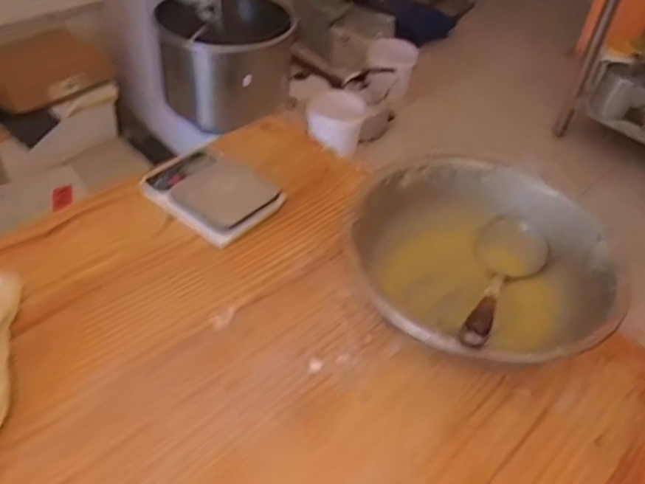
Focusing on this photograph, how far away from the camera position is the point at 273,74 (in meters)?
1.663

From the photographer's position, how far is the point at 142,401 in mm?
636

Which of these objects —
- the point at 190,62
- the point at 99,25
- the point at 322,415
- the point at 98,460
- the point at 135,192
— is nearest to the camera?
the point at 98,460

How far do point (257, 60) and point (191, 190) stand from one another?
0.873 meters

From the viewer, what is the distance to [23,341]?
65.0 centimetres

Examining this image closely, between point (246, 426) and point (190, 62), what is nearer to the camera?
point (246, 426)

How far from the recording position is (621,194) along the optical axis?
1.783 metres

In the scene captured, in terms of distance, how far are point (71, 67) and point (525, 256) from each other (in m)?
1.607

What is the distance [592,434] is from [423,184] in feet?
1.223

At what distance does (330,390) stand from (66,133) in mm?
1420

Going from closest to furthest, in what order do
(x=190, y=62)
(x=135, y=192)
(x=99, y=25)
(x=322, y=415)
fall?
1. (x=322, y=415)
2. (x=135, y=192)
3. (x=190, y=62)
4. (x=99, y=25)

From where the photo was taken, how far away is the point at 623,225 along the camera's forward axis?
5.904 feet

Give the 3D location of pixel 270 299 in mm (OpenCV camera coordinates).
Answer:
(-65, 72, 734)

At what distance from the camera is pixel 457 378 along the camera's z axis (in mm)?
692

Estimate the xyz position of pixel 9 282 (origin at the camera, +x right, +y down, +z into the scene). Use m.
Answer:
(-0.367, 0.048, 0.694)

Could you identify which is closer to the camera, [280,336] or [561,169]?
[280,336]

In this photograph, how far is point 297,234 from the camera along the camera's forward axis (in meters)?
0.797

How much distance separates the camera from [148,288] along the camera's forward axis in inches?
28.69

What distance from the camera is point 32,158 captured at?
1.743m

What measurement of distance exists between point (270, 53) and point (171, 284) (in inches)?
41.77

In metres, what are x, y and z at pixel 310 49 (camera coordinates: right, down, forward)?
(-0.044, -0.695, 2.126)

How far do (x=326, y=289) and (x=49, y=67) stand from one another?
1.517 meters

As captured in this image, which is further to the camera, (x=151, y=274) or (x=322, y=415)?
(x=151, y=274)
